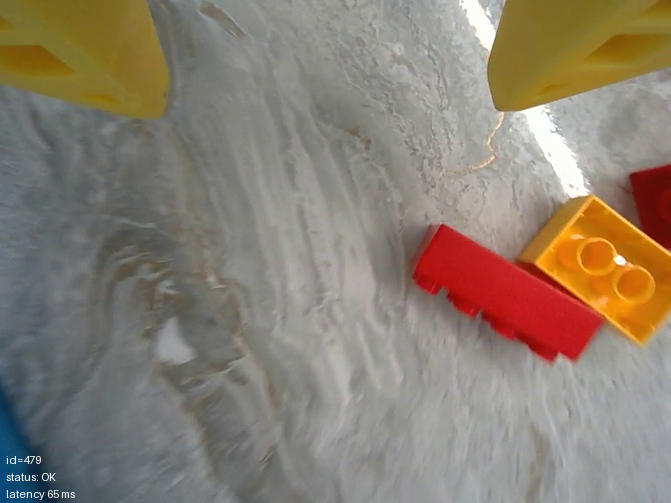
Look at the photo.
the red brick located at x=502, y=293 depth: 14.0 cm
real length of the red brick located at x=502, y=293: 6.5 cm
